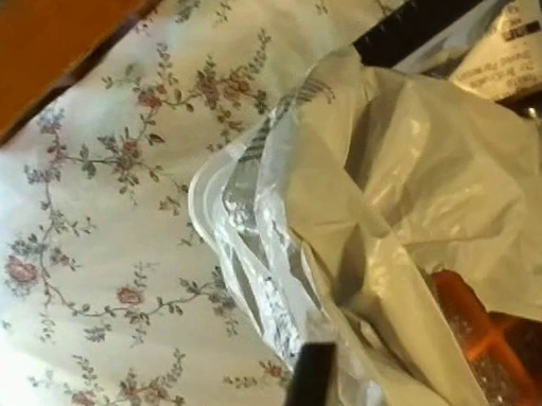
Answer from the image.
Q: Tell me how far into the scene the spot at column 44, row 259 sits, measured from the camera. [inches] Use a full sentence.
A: From the viewpoint of this photo, the spot at column 44, row 259 is 32.4in away.
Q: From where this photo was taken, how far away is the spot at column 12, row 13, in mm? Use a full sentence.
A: The depth of the spot at column 12, row 13 is 654mm.
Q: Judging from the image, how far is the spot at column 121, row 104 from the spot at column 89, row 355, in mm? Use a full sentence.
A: Between the spot at column 121, row 104 and the spot at column 89, row 355, the distance is 259mm.
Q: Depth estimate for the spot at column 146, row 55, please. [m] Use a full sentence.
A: The estimated depth of the spot at column 146, row 55 from the camera is 0.780m.
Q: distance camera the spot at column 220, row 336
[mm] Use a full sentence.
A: The spot at column 220, row 336 has a depth from the camera of 808mm.
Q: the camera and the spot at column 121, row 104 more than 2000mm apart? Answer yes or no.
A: No.
